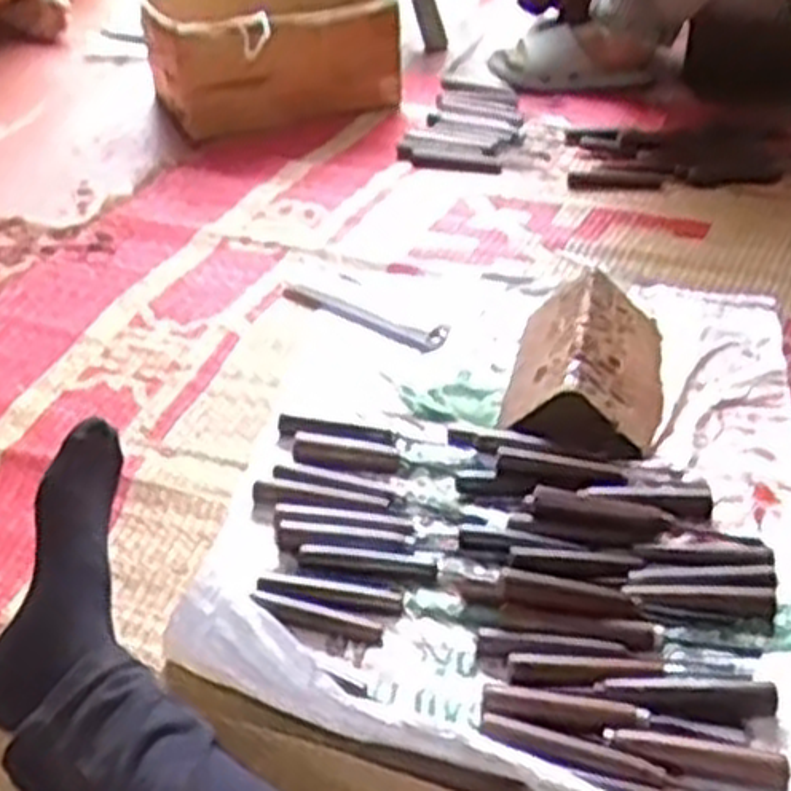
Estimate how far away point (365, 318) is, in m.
1.169
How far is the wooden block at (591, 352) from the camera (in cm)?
104.7
